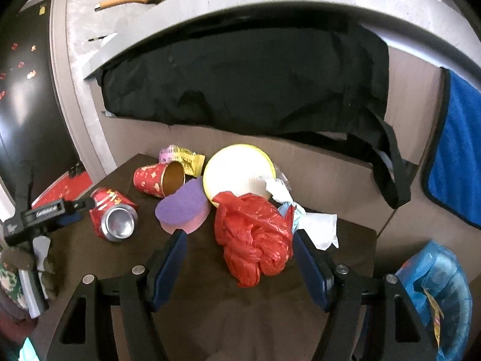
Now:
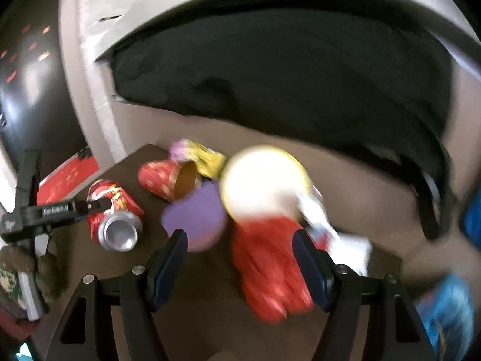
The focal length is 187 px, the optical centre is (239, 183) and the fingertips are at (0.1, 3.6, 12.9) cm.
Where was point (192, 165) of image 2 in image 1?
[179, 166]
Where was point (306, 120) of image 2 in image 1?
[268, 118]
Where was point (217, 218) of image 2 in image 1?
[201, 206]
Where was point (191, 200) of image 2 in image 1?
[180, 195]
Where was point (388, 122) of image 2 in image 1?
[332, 109]
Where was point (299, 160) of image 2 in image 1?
[266, 152]
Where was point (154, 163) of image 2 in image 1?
[147, 166]
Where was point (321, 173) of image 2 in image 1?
[285, 161]
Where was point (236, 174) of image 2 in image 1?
[215, 168]
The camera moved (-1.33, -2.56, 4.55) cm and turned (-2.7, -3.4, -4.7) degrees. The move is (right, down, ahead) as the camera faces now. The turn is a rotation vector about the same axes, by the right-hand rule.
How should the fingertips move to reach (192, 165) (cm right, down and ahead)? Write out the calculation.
In image 1: (179, 166)
Lens distortion: small
With the camera's turn undone = (179, 166) rotated by (2.7, 3.4, 4.7) degrees = (193, 153)
Parallax in y = 153 - 165 = -12 px
Pixels from centre = 153 - 183 = -30 px
Depth = (focal length * move down - pixels from centre * move ahead) / parallax = (187 * (-2.56) - (-30) * 4.55) / (-12) = (-478.72 - (-136.5)) / (-12) = -342.22 / (-12) = 28.5 cm
Right of the camera: about -7.4 cm
Down from the camera: about -2.8 cm
Offset = (right, down, depth) - fingertips = (-7.4, -2.8, 28.5) - (0.1, 3.6, 12.9) = (-7.5, -6.4, 15.6) cm
Between the fingers? no
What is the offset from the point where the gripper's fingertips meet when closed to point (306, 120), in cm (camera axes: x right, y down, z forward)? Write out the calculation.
In image 1: (268, 118)
Lens distortion: too large to triangulate
Depth: about 17.8 cm
Right of the camera: about 7.0 cm
Down from the camera: about -6.6 cm
Offset = (right, down, depth) - fingertips = (7.0, -6.6, 17.8) - (0.1, 3.6, 12.9) = (6.9, -10.2, 4.9) cm
Between the fingers? no
